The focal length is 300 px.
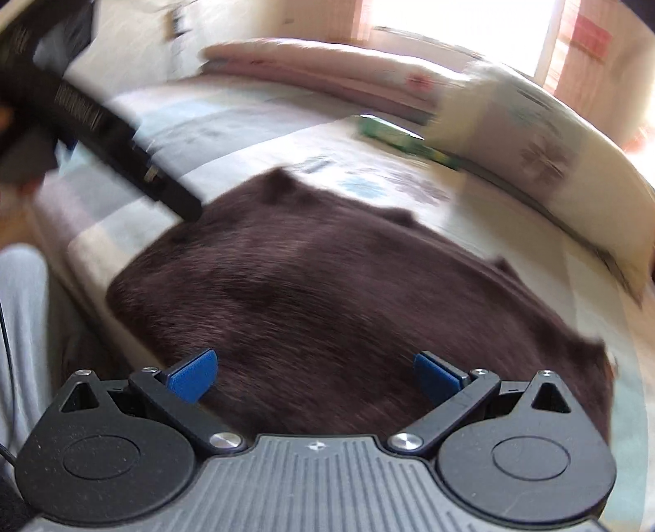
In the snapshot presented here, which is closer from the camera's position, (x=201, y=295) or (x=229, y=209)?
(x=201, y=295)

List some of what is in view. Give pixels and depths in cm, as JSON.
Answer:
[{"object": "pink folded quilt", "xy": [327, 72], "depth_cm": 89.8}, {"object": "sweater", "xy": [348, 286], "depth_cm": 23.4}]

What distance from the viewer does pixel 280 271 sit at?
236mm

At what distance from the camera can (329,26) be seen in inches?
83.07

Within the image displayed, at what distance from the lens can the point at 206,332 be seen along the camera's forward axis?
189 millimetres

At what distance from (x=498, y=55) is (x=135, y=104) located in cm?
259.3

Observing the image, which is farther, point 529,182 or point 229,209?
point 529,182

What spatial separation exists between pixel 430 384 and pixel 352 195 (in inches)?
14.41

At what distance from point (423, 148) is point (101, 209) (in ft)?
2.04

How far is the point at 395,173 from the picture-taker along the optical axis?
529mm

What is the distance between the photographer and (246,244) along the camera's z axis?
25.6cm

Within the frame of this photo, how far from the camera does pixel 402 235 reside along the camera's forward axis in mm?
287

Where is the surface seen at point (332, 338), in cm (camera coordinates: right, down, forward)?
(0.3, 4.8, 20.2)

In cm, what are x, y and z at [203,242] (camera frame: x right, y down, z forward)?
(-10.6, -2.1, 24.9)

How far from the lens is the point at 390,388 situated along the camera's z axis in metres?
0.18

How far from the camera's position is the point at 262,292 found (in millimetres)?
220

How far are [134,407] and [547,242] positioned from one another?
62.5 centimetres

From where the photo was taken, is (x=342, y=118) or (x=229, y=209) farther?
(x=342, y=118)
